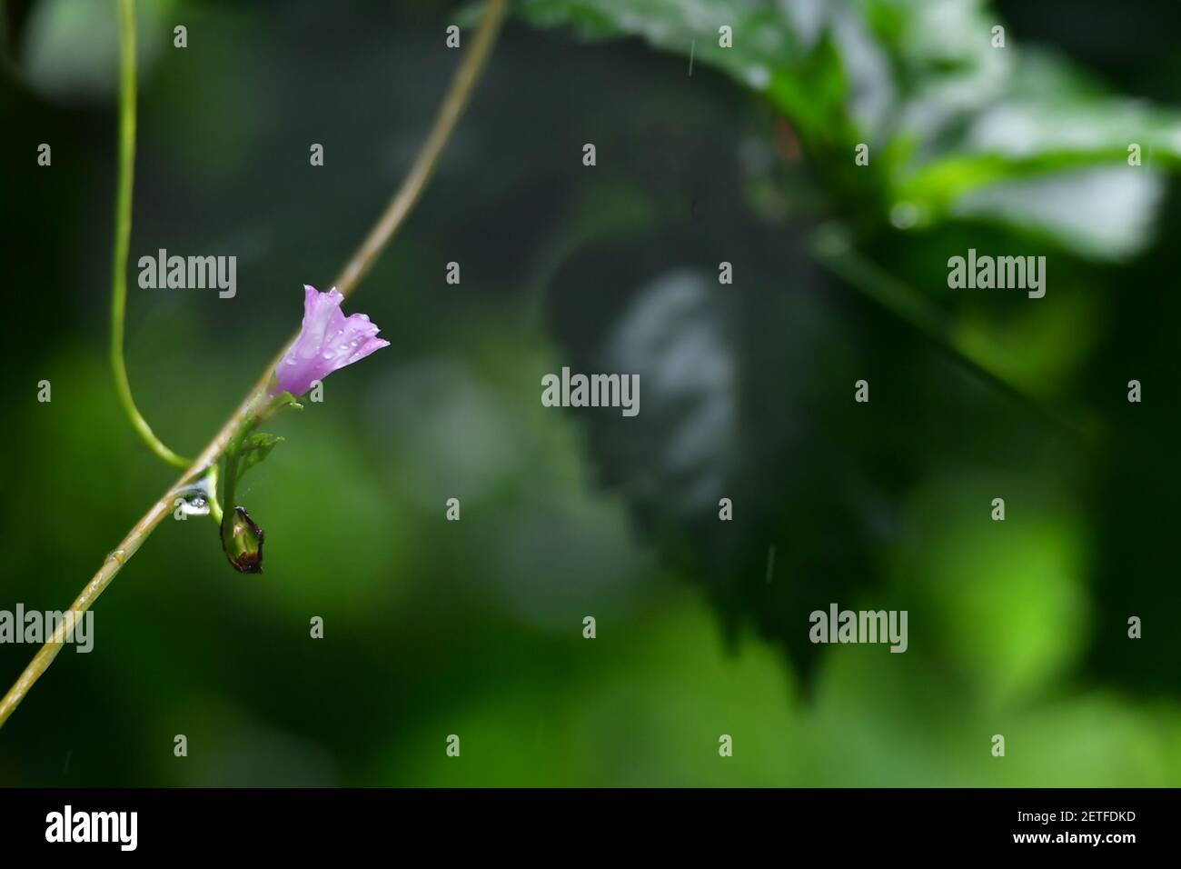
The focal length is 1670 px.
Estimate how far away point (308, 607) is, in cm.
37.5
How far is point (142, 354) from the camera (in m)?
0.352
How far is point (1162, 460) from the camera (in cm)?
37.5
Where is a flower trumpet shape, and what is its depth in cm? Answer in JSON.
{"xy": [323, 343], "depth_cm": 25.0}
